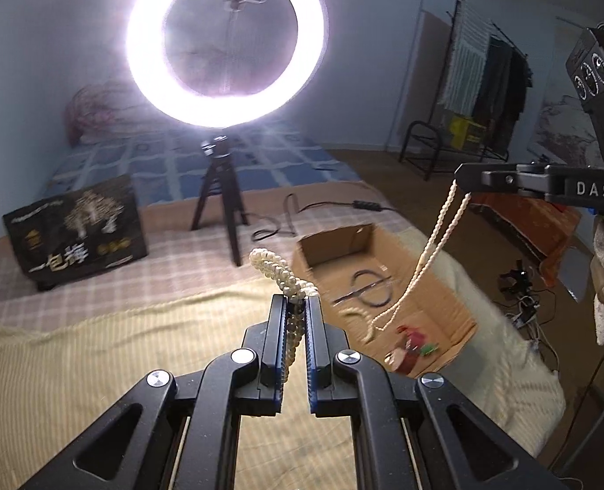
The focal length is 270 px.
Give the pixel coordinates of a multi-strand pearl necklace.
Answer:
[277,271]

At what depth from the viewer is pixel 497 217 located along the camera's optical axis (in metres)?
1.393

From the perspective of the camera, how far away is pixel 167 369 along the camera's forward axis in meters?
0.271

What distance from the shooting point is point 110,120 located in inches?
30.16

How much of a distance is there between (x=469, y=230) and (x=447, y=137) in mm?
885

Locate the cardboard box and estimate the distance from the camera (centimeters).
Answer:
(458, 309), 34.5 centimeters

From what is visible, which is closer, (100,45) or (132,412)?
(132,412)

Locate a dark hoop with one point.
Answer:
(370, 287)

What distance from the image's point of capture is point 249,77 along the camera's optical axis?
30.8 cm

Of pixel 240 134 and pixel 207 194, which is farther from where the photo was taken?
pixel 240 134

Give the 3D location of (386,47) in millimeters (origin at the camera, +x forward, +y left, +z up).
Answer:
(1523, -632, 1420)

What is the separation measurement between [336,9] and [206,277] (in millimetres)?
1777

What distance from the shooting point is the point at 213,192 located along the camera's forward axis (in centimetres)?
62.3

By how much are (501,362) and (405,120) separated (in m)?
2.169

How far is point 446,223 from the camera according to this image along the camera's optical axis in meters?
1.344

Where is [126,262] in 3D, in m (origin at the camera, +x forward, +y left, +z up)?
(0.377, 0.284, -0.031)

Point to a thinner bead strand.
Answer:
(428, 260)

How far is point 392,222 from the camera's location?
0.600 m

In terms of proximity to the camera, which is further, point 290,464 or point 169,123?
point 169,123

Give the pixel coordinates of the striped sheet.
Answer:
(72, 375)

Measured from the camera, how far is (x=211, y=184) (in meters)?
0.414

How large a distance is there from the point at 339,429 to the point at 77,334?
1.155ft
